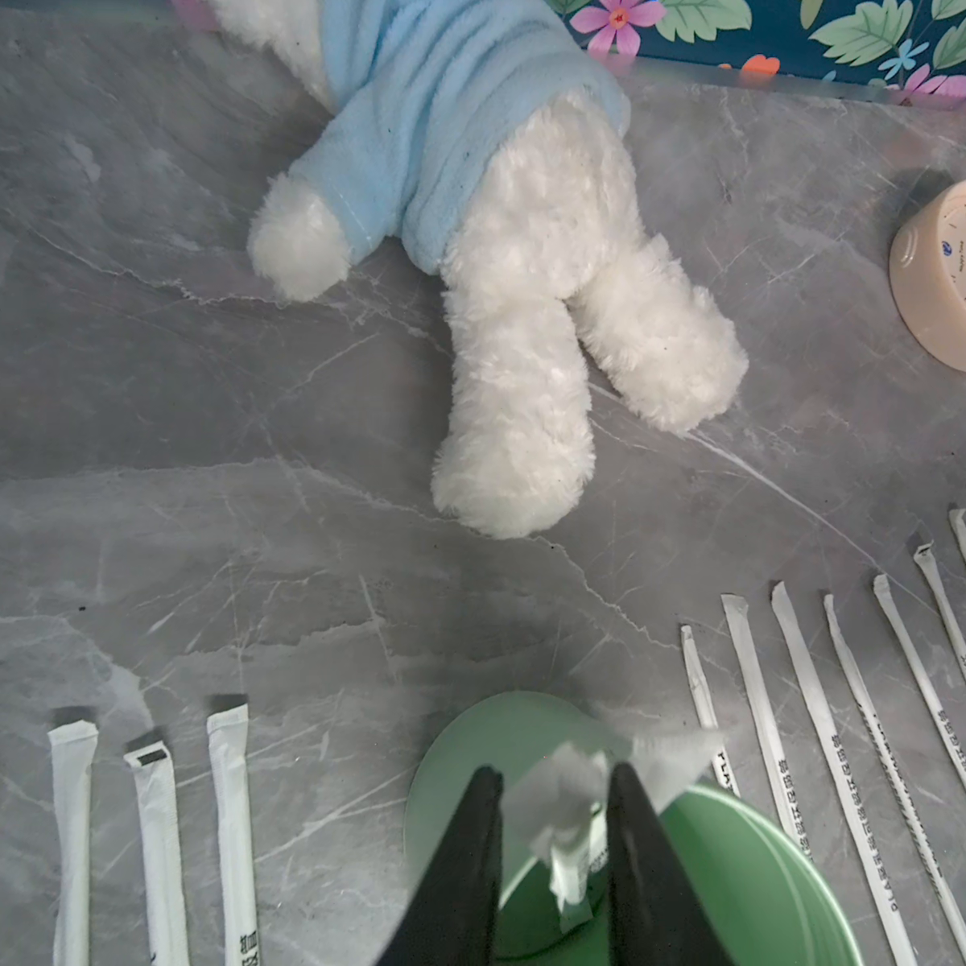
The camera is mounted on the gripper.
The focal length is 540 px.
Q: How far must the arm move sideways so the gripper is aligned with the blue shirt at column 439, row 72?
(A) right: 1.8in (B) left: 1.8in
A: B
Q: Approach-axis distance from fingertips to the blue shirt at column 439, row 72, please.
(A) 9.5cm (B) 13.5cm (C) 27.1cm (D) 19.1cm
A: D
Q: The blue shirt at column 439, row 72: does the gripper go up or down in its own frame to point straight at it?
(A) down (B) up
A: B
